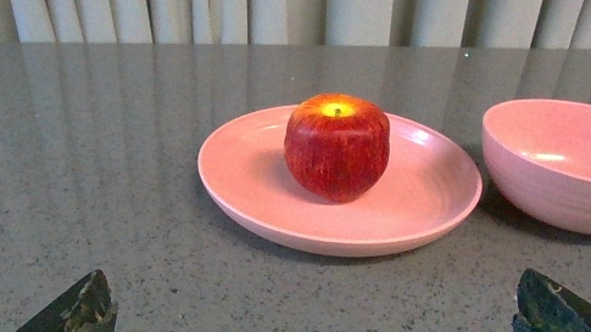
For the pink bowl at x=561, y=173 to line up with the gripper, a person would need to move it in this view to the left.
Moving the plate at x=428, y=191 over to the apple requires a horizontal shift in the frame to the left.
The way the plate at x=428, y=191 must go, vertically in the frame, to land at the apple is up.
